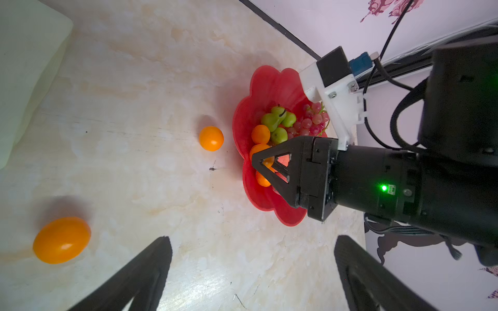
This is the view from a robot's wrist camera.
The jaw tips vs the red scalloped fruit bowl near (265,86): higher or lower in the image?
lower

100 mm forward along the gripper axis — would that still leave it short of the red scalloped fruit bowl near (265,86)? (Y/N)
Y

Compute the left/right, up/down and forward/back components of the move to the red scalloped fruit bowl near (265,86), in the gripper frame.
right 27 mm, then up 44 mm, then forward 243 mm

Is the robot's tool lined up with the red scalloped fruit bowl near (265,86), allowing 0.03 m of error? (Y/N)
N

